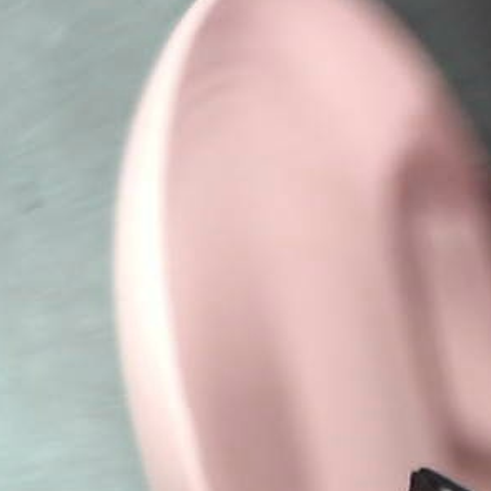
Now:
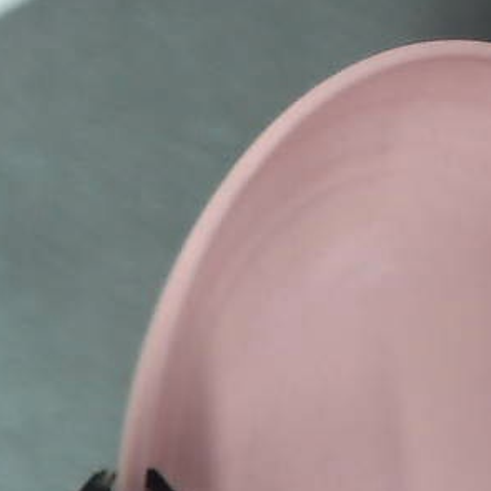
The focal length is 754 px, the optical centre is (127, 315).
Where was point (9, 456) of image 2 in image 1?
out of view
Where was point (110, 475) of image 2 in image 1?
on the gripper
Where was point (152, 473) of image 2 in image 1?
on the gripper
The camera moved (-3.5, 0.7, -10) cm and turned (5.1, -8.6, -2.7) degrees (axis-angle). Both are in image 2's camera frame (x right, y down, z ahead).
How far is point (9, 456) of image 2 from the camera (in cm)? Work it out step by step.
In image 1: out of view, so can't triangulate
Estimated depth: about 54.6 cm
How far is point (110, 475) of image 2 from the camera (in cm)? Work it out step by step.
In image 1: it moves with the camera, so can't triangulate
Estimated depth: about 12.1 cm
